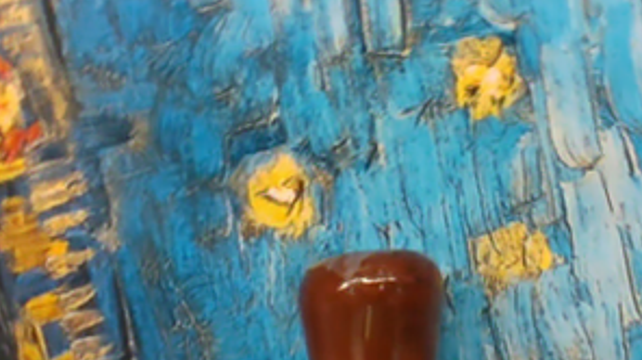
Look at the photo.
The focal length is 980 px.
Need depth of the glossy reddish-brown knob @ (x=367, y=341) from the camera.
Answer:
9.3 in.
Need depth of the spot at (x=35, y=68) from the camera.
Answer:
12.2 in.
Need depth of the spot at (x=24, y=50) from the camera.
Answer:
12.2 in.
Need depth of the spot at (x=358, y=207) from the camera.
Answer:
11.8 in.
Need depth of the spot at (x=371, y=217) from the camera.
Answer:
11.8 in.
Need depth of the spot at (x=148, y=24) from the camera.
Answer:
12.0 in.
